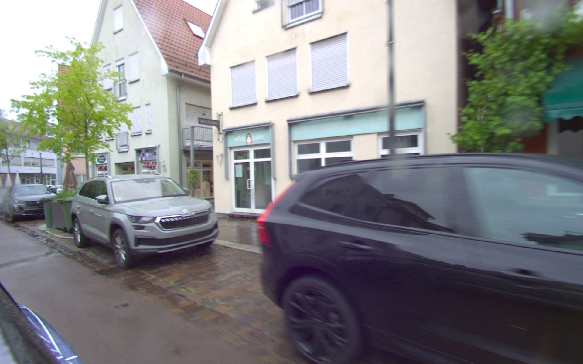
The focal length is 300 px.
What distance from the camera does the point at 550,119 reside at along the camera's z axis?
181 inches

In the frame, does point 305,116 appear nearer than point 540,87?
No

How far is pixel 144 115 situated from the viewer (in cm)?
1544

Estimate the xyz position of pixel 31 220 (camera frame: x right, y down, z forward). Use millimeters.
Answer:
(-11214, 1681, 13295)

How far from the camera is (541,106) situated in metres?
4.86

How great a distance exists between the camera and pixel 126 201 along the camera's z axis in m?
5.78

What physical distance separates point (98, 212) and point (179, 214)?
1888 millimetres

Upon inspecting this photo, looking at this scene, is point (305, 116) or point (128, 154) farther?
point (128, 154)

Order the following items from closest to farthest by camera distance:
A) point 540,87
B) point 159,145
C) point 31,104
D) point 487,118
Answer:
1. point 540,87
2. point 487,118
3. point 31,104
4. point 159,145

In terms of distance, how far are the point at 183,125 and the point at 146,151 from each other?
236cm

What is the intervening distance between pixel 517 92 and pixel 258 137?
269 inches

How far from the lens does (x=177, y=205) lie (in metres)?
5.56

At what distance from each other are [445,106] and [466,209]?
6068 mm

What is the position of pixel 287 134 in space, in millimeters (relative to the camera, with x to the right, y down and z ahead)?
(13, -1394, 9412)

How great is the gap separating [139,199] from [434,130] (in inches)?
263

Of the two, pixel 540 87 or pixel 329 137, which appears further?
pixel 329 137

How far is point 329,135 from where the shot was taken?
336 inches

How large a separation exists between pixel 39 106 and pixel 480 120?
440 inches

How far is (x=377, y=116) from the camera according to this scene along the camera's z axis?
7.80m

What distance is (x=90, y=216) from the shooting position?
6.12m

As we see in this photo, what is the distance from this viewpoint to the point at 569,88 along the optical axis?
4.82 meters

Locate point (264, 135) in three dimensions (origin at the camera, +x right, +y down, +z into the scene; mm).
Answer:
(-726, -1436, 9829)

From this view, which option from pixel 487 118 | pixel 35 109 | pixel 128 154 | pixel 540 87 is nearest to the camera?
pixel 540 87
